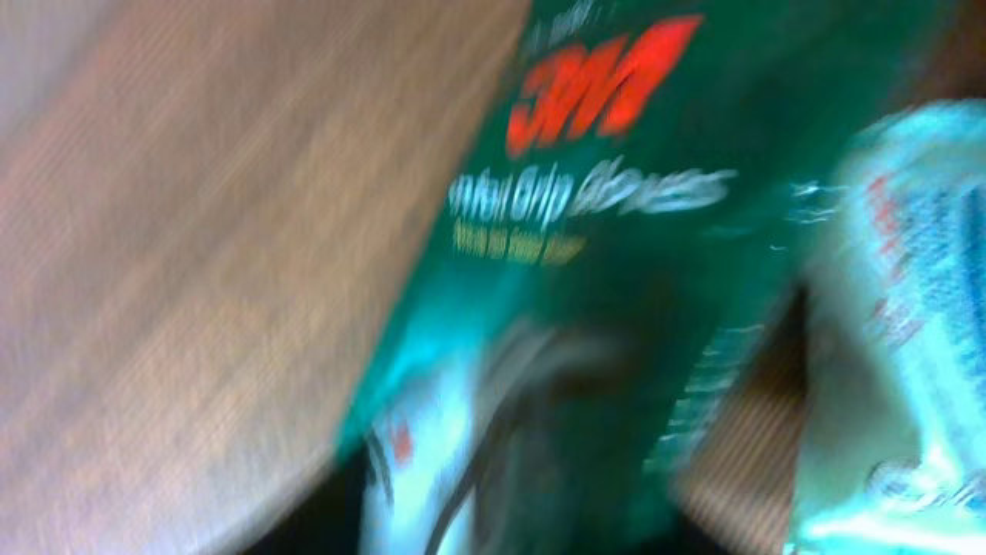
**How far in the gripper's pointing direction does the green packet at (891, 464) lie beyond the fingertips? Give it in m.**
It's 0.015m.

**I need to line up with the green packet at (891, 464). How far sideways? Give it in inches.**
For the green packet at (891, 464): 3.7in right.

